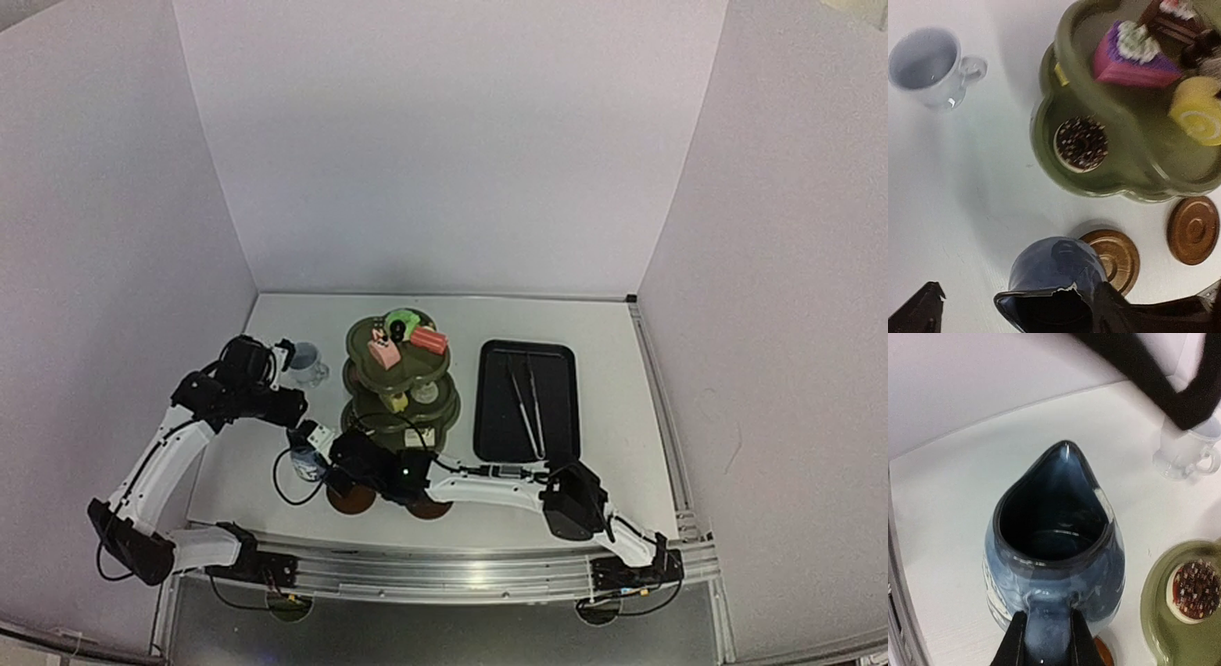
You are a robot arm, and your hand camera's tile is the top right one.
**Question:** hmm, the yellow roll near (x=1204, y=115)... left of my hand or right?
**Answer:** The yellow roll near (x=1204, y=115)? right.

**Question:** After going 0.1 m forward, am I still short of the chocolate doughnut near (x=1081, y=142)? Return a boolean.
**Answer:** true

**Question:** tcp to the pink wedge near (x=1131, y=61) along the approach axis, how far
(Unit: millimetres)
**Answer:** Approximately 117 mm.

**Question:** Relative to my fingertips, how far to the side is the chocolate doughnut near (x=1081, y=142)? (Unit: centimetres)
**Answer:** 7.4 cm right.

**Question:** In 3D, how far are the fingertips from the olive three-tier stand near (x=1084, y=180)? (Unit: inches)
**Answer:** Approximately 9.3 in.

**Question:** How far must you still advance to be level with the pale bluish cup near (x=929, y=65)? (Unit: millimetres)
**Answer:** 252 mm.

